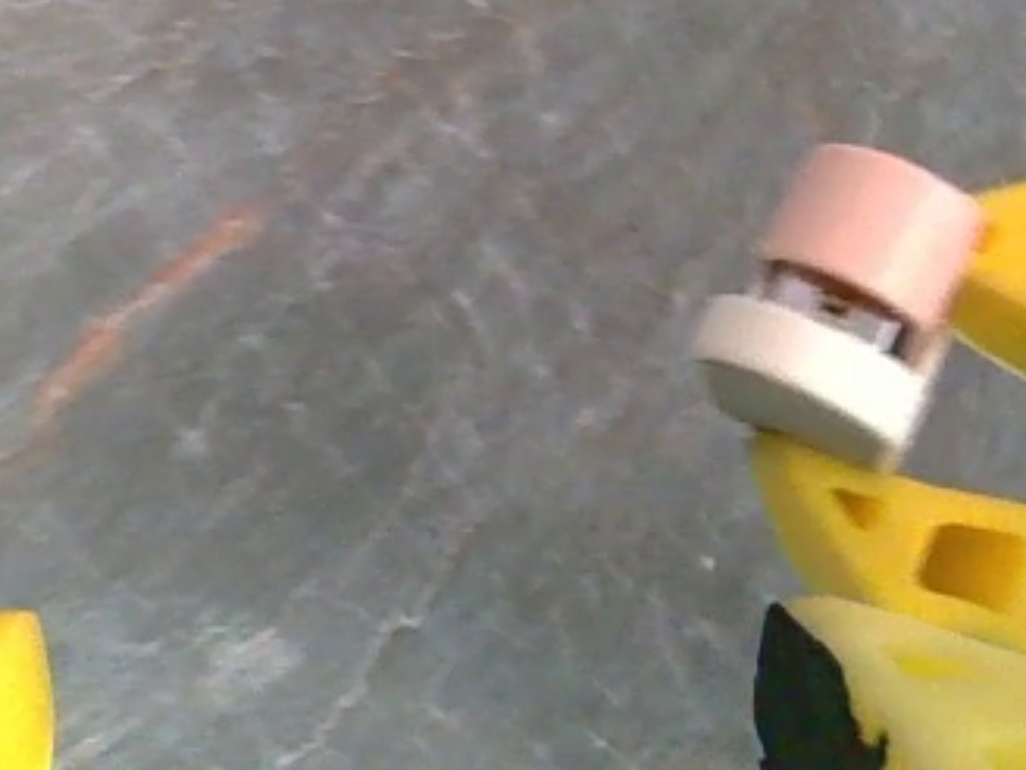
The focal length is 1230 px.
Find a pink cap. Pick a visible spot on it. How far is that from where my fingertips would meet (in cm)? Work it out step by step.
Where the fingertips would meet: at (400, 665), depth ≈ 9.4 cm
Pink cap: at (877, 223), depth ≈ 13.8 cm
Ahead = object depth − fingertip depth = 13.8 − 9.4 = 4.4 cm
Right of the fingertips ≈ 5.4 cm
Down from the fingertips ≈ -3.3 cm
Distance = √(ahead² + right² + down²) = √(4.4² + 5.4² + (-3.3)²) = 7.7 cm
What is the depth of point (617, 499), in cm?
28.1
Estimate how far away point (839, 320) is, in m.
0.139
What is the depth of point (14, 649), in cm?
8.8
